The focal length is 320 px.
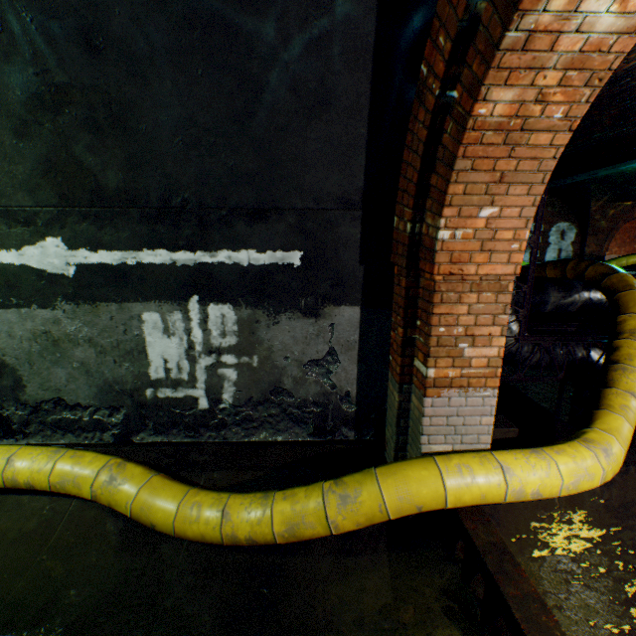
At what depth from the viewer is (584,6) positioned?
1501mm

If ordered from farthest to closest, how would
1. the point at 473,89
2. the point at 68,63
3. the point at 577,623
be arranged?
the point at 577,623
the point at 68,63
the point at 473,89

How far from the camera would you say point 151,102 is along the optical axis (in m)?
2.45

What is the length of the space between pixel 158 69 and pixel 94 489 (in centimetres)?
363

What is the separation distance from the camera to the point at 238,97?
243 cm

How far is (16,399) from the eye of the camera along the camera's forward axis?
3.46 metres

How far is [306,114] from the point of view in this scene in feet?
8.29

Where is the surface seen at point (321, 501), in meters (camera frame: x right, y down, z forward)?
(0.03, 1.53, 2.66)

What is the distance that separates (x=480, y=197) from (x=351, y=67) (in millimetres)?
1324

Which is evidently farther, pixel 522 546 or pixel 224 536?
pixel 522 546

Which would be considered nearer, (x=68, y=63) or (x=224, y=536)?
(x=68, y=63)

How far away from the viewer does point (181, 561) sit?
2.81m

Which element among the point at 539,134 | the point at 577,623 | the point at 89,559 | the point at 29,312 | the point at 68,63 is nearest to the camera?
the point at 539,134

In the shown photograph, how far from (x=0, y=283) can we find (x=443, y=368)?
432cm

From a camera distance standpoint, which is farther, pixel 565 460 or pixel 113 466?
pixel 113 466

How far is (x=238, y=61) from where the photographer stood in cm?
225

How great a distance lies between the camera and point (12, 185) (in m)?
2.82

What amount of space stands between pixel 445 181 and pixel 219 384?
9.47ft

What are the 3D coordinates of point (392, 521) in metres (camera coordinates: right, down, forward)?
(0.73, 2.01, 3.15)

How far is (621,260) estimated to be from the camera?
453 inches

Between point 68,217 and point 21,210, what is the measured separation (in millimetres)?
405

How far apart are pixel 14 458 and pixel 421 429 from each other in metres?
3.99

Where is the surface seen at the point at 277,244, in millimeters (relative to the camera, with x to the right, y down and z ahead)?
(-392, -712, 3100)
